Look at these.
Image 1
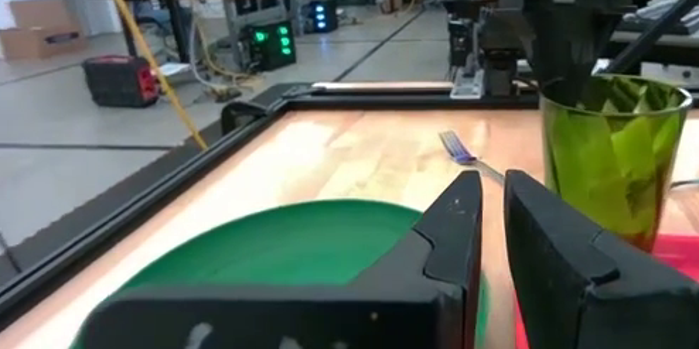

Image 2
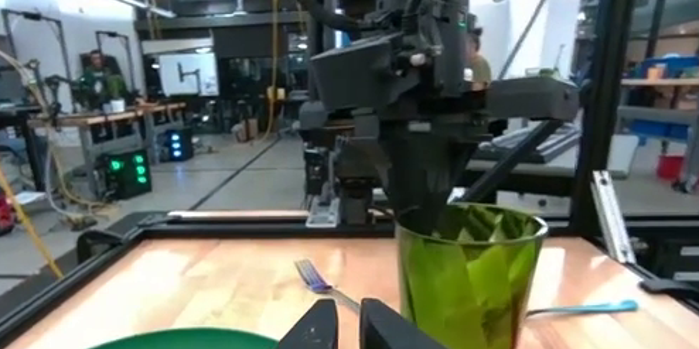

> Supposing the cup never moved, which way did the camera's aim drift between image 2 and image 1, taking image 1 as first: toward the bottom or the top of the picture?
The top.
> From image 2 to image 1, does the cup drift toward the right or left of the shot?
Right.
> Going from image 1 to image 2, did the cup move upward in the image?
No.
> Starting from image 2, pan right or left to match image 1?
Left.
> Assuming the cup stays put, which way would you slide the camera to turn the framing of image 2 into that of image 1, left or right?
Left.
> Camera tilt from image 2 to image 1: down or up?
Down.
